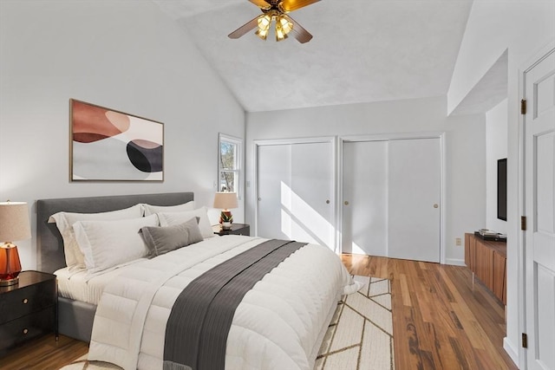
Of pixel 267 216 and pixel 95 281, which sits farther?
pixel 267 216

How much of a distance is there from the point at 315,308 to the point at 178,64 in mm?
3401

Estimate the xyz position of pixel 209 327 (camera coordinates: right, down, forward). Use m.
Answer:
(-0.38, 0.78, 1.60)

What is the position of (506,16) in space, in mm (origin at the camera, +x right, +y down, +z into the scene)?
(1724, -1271, 2184)

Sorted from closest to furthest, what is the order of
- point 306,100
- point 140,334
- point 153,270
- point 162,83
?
point 140,334, point 153,270, point 162,83, point 306,100

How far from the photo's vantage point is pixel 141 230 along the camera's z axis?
2.58m

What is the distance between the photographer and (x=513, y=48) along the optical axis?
2.05 metres

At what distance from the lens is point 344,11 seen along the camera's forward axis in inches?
133

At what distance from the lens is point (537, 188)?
1781 mm

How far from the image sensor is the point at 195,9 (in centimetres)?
359

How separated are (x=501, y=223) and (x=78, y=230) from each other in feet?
15.1

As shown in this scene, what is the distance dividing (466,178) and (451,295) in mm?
1913

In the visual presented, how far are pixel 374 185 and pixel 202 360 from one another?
3944 mm

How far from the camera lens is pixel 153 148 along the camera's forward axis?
345 cm

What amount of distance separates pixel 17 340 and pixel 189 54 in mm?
3540

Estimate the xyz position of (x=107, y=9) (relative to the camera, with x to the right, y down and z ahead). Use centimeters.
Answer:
(-167, -172, 286)

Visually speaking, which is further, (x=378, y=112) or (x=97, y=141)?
(x=378, y=112)

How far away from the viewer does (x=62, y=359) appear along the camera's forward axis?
2006 mm

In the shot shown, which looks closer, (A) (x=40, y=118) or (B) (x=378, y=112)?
(A) (x=40, y=118)

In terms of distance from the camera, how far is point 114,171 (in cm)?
298

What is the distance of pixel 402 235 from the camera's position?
4648mm

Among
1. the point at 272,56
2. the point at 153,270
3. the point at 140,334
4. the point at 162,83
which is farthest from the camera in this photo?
the point at 272,56

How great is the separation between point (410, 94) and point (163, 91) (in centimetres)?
356
